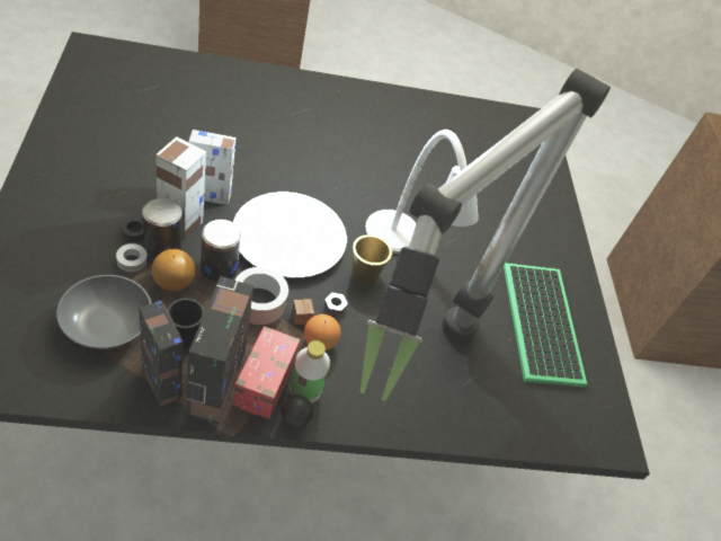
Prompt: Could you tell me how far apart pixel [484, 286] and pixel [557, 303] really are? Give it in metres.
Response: 0.28

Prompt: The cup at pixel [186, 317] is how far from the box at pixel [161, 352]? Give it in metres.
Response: 0.21

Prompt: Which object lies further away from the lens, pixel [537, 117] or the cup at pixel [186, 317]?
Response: cup at pixel [186, 317]

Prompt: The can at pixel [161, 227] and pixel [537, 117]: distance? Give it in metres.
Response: 0.73

